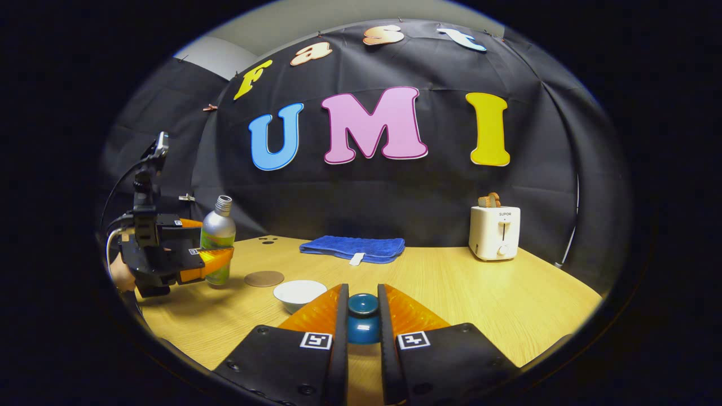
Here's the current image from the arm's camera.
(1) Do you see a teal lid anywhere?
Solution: Yes
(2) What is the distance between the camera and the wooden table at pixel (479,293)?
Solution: About 23.9 centimeters
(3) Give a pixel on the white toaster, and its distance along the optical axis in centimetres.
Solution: (494,232), 35.4 centimeters
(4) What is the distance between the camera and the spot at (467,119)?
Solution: About 45.2 centimeters
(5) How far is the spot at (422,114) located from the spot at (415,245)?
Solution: About 52.2 centimeters
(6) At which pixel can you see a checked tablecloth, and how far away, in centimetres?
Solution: I don't see the checked tablecloth anywhere in the frame.
